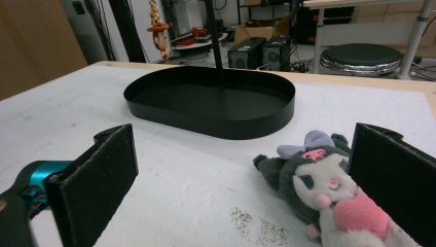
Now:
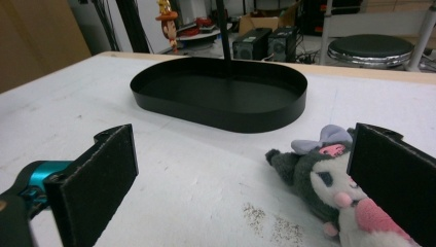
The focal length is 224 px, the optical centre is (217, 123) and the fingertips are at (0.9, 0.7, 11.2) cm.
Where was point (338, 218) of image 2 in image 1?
[319, 219]
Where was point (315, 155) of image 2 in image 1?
[297, 160]
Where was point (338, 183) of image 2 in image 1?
[319, 186]
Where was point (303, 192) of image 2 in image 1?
[287, 196]
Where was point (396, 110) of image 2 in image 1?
[380, 116]
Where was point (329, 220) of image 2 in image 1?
[311, 222]
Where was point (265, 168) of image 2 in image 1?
[253, 173]
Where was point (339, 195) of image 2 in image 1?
[319, 197]
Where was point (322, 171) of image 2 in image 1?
[304, 174]
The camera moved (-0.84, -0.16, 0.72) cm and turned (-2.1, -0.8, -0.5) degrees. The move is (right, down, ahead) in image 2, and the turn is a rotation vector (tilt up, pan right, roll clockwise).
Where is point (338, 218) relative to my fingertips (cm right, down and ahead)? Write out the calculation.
Same point in image 1: (319, 219)
Lens distortion: small
Without the rotation = (319, 219) rotated by (2.1, 0.8, 0.5) degrees = (320, 211)
Parallax in x = 320 - 338 = -18 px
Pixels from centre = 320 - 217 = 103 px
Depth = (focal length * move right - pixels from centre * move ahead) / parallax = (224 * (-0.84) - 103 * 0.72) / (-18) = (-188.16 - 74.16) / (-18) = -262.32 / (-18) = 14.6 cm
Right of the camera ≈ 8.0 cm
Down from the camera ≈ 6.3 cm
From the fingertips = (right, down, depth) - fingertips = (8.0, 6.3, 14.6) - (0.9, 0.7, 11.2) = (7.1, 5.6, 3.4) cm
Between the fingers? no
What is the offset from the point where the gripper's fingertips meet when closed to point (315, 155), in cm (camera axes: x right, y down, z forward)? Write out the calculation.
Same point in image 1: (297, 160)
Lens distortion: small
Without the rotation = (297, 160) rotated by (2.1, 0.8, 0.5) degrees = (300, 152)
Parallax in x = 300 - 315 = -15 px
Pixels from centre = 300 - 217 = 83 px
Depth = (focal length * move right - pixels from centre * move ahead) / parallax = (224 * (-0.84) - 83 * 0.72) / (-15) = (-188.16 - 59.76) / (-15) = -247.92 / (-15) = 16.5 cm
Right of the camera = (x - centre x) * depth / focal length = (315 - 217) * 16.5 / 224 = 7.2 cm
Down from the camera = (y - centre y) * depth / focal length = (155 - 123) * 16.5 / 224 = 2.4 cm
From the fingertips = (right, down, depth) - fingertips = (7.2, 2.4, 16.5) - (0.9, 0.7, 11.2) = (6.3, 1.7, 5.3) cm
Between the fingers? no
